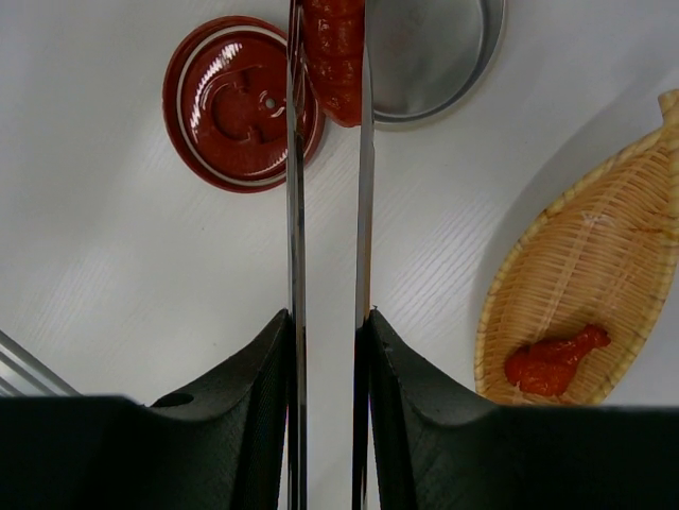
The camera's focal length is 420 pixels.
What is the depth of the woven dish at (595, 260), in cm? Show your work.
Actual size ≈ 9.8 cm
Edge pixels: (538, 217), (667, 295)
Apparent size = √((667 − 538)² + (295 − 217)²) = 151 px
Depth = focal length × actual size / apparent size = 420 × 9.8 / 151 = 27.3 cm
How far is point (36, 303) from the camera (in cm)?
39.2
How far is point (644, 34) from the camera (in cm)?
24.7
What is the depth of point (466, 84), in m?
0.267
